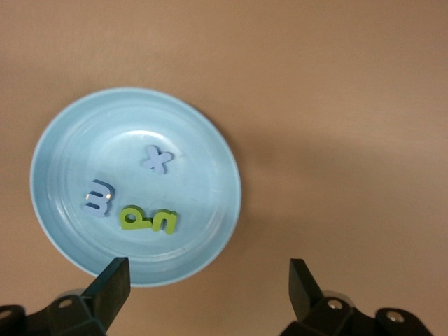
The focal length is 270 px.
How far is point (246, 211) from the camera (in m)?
0.296
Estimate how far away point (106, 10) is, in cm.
24.8
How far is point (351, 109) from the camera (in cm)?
27.6
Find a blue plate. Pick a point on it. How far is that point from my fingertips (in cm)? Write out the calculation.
Where the fingertips would meet: pixel (209, 273), depth: about 16.4 cm
Blue plate: pixel (100, 139), depth: about 26.8 cm
Ahead = object depth - fingertip depth = 26.8 - 16.4 = 10.4 cm
Right of the fingertips: about -11.4 cm
Down from the fingertips: about -9.3 cm
Total distance = sqrt(ahead^2 + right^2 + down^2) = sqrt(10.4^2 + (-11.4)^2 + (-9.3)^2) = 18.0 cm
